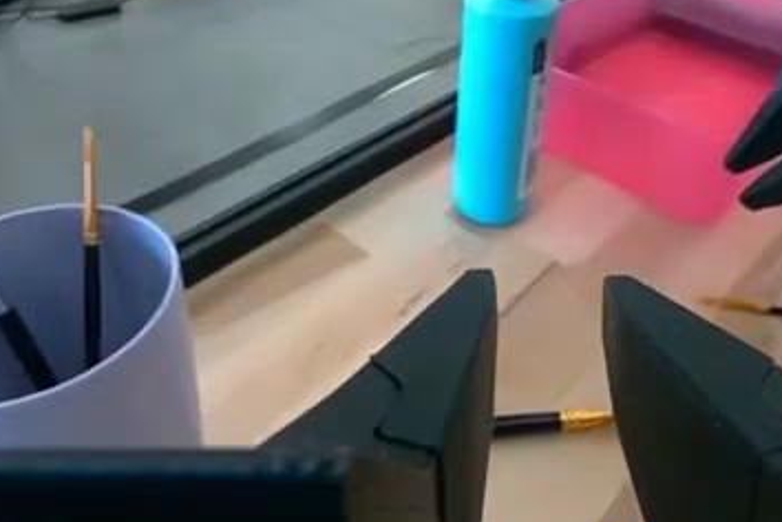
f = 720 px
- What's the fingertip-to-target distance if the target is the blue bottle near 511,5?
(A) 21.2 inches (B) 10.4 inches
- (B)
